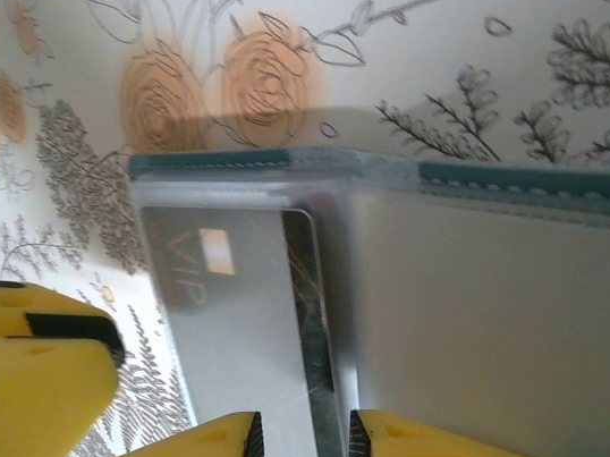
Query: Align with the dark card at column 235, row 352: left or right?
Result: left
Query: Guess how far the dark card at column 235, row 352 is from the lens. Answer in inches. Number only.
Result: 4.6
